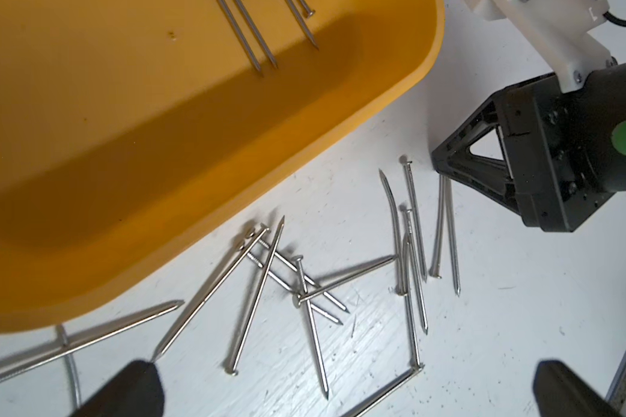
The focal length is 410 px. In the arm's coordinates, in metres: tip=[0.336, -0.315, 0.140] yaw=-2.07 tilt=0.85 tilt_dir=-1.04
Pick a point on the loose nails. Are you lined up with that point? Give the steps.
Loose nails: pixel (255, 297)
Going straight down, the gripper lands at: (224, 311)
Gap right in the picture ≈ 0.014 m
Gap up in the picture ≈ 0.006 m
Picture right, in the arm's axes = (cos(yaw), sin(yaw)) = (cos(-2.07), sin(-2.07)) = (-0.479, -0.878)
Picture up, in the arm's axes = (-sin(yaw), cos(yaw)) = (0.878, -0.479)
Move = gap right × picture right + gap up × picture up = 0.014 × (-0.479, -0.878) + 0.006 × (0.878, -0.479) = (-0.001, -0.015) m
Target = tip + move = (0.336, -0.315) + (-0.001, -0.015) = (0.335, -0.330) m
Length of the move = √((-0.001)² + (-0.015)²) = 0.015 m
Lined up (within 0.02 m)? 0.015 < 0.02, so yes
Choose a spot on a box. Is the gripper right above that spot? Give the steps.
Box: pixel (60, 47)
Going straight down, the gripper lands at: (224, 311)
Gap right in the picture ≈ -0.081 m
Gap up in the picture ≈ 0.112 m
Picture right, in the arm's axes = (cos(yaw), sin(yaw)) = (cos(-2.07), sin(-2.07)) = (-0.479, -0.878)
Picture up, in the arm's axes = (-sin(yaw), cos(yaw)) = (0.878, -0.479)
Move = gap right × picture right + gap up × picture up = -0.081 × (-0.479, -0.878) + 0.112 × (0.878, -0.479) = (0.137, 0.017) m
Target = tip + move = (0.336, -0.315) + (0.137, 0.017) = (0.473, -0.298) m
Length of the move = √(0.137² + 0.017²) = 0.138 m
Lined up (within 0.02 m)? 0.138 ≥ 0.02, so no
